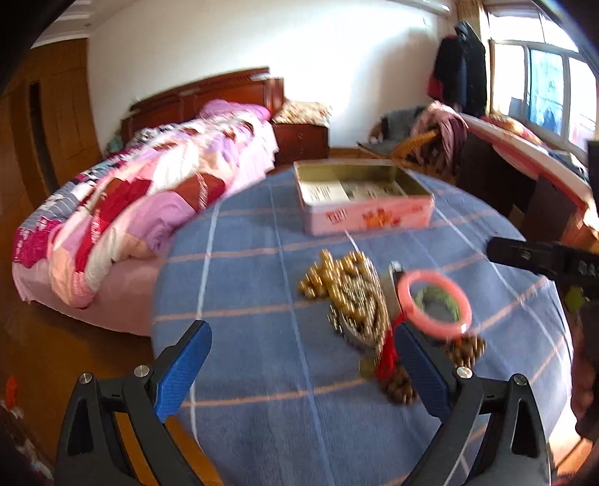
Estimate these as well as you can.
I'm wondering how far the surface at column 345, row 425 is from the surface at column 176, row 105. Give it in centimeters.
Approximately 280.3 centimeters.
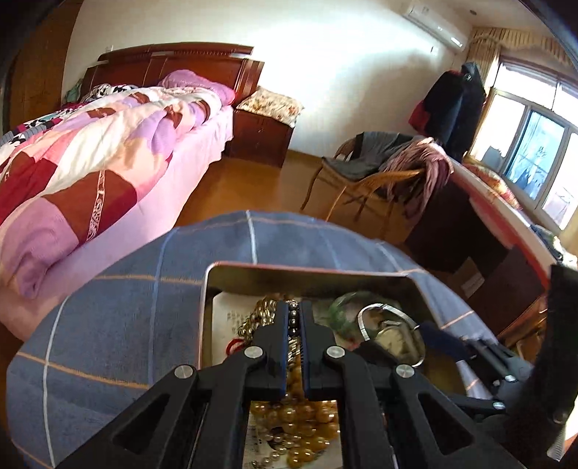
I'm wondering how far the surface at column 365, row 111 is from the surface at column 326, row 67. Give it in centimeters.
Approximately 63.0 centimeters.
